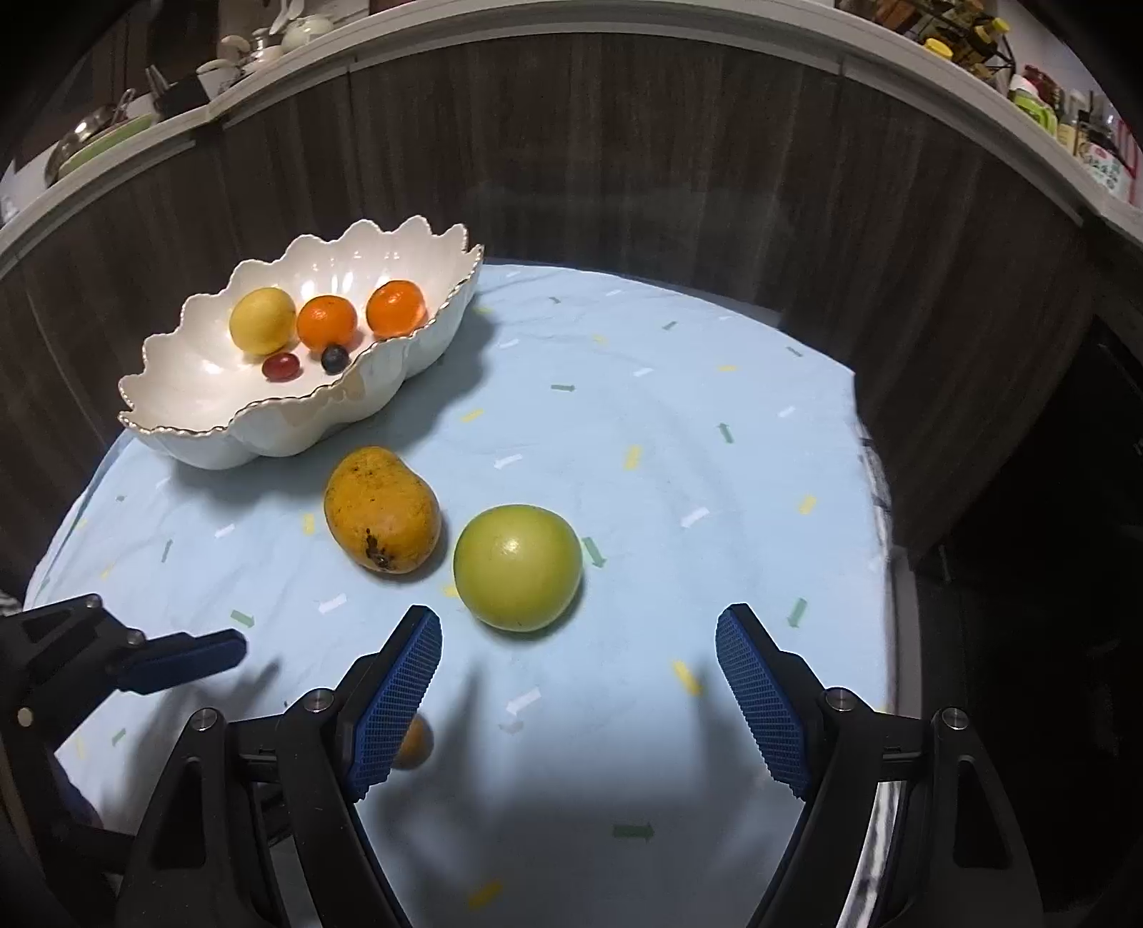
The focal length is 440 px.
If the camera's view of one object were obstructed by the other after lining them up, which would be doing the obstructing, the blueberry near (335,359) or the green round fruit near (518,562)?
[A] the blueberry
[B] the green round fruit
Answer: B
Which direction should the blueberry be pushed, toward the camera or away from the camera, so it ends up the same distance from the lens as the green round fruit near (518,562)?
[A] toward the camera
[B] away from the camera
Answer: A
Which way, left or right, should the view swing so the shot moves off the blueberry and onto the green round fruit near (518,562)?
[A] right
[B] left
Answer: A
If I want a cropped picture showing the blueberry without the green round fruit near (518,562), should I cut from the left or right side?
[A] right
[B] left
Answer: A
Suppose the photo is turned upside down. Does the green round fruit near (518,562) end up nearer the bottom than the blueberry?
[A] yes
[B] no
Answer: B
